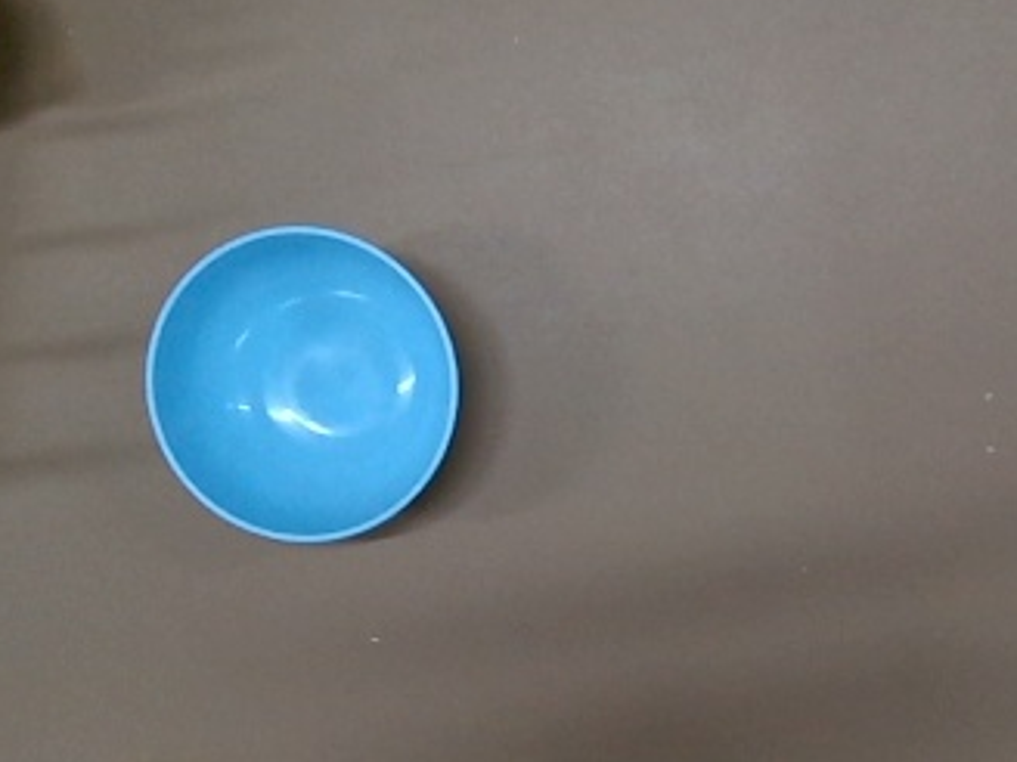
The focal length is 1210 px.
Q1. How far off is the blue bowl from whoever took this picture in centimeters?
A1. 55.2 cm

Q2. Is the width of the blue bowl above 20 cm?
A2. nope

